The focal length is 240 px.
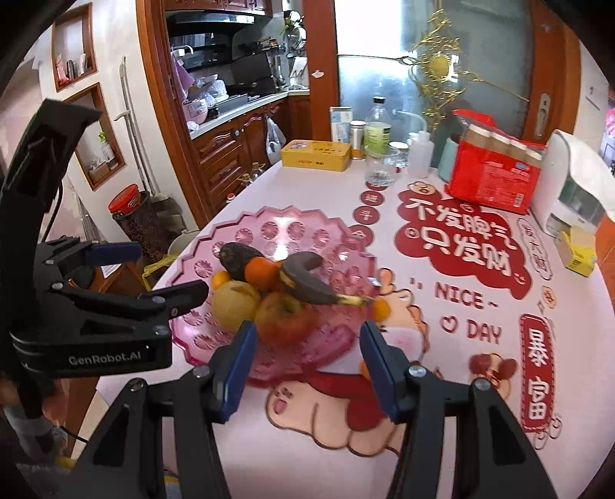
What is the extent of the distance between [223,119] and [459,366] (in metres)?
1.589

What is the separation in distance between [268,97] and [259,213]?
5.859 feet

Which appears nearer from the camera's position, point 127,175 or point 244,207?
point 244,207

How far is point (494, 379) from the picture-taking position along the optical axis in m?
0.220

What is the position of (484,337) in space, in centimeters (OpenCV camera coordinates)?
(26.1, 10.9, 26.3)

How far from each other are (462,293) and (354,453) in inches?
11.13

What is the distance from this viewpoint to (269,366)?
0.229 m

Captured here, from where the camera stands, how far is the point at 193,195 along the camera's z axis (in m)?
1.155

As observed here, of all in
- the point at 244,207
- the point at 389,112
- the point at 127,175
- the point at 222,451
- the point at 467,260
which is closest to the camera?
the point at 222,451

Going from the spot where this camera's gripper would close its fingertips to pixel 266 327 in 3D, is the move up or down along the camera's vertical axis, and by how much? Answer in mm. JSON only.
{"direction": "down", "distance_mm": 29}

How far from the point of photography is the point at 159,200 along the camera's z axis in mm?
1166

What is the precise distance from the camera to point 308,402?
0.240 meters

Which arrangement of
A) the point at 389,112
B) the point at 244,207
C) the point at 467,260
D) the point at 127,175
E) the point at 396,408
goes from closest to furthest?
1. the point at 396,408
2. the point at 467,260
3. the point at 244,207
4. the point at 389,112
5. the point at 127,175

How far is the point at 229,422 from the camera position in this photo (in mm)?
223

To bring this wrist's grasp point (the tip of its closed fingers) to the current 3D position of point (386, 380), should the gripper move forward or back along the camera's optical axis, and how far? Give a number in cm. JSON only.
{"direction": "back", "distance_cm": 5.3}

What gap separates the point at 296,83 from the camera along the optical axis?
6.092 feet

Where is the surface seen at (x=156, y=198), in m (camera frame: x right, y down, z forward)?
(-0.919, -0.397, 1.165)

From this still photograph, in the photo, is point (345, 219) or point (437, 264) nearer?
point (437, 264)

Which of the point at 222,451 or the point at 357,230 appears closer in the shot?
the point at 222,451

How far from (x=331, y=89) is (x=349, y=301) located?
65.8 centimetres

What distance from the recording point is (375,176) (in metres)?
0.525

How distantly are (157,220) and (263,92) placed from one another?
143.5cm

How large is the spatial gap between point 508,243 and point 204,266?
2.000 ft

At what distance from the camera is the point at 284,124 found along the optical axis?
1875 mm

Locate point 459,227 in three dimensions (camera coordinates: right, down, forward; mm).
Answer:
(322, -80, 423)

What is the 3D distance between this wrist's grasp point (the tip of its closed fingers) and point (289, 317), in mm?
113

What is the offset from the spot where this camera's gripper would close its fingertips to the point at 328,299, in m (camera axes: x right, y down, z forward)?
(0.018, -0.002, 0.094)
